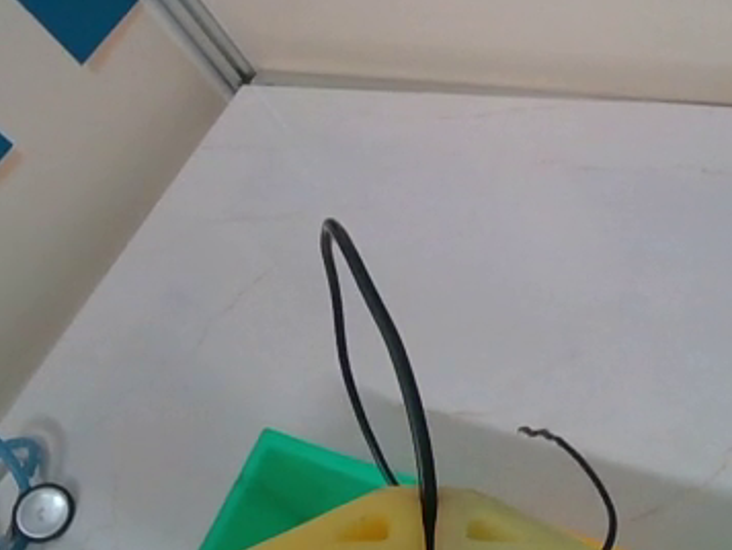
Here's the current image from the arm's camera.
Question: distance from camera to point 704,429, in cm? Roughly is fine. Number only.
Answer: 46

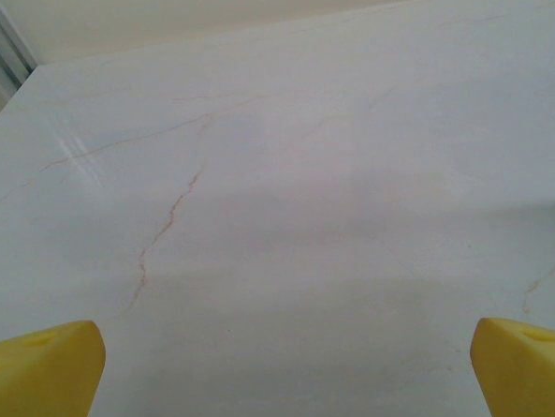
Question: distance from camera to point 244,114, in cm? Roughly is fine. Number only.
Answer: 28

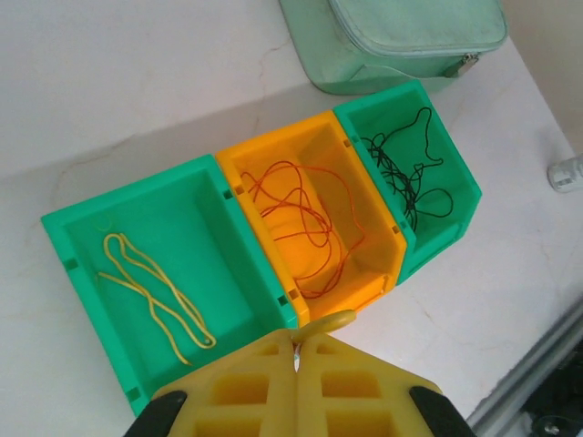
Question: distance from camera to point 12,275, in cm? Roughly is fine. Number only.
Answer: 27

